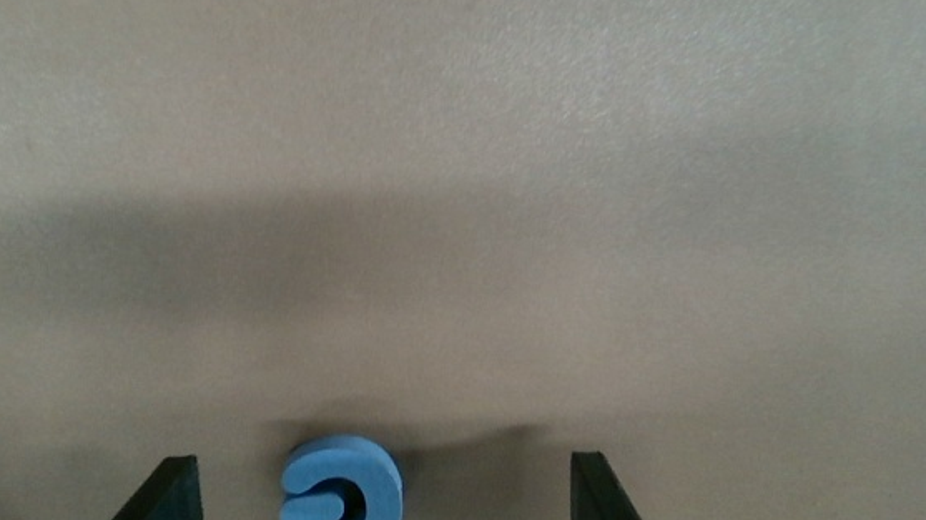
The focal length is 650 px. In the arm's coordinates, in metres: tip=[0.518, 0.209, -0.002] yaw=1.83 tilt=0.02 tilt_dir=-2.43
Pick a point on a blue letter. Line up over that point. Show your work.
Blue letter: pixel (343, 499)
Spot straight below the gripper: (385, 467)
Error right in the picture ≈ -0.011 m
Error up in the picture ≈ -0.009 m
Picture right, in the arm's axes = (cos(yaw), sin(yaw)) = (cos(1.83), sin(1.83)) = (-0.256, 0.967)
Picture up, in the arm's axes = (-sin(yaw), cos(yaw)) = (-0.967, -0.256)
Move = error right × picture right + error up × picture up = -0.011 × (-0.256, 0.967) + (-0.009) × (-0.967, -0.256) = (0.012, -0.008) m
Goal = tip + move = (0.518, 0.209) + (0.012, -0.008) = (0.530, 0.201) m
Distance to move = √(0.012² + (-0.008)²) = 0.014 m
Lined up to begin with (within 0.02 m)? 0.014 < 0.02, so yes
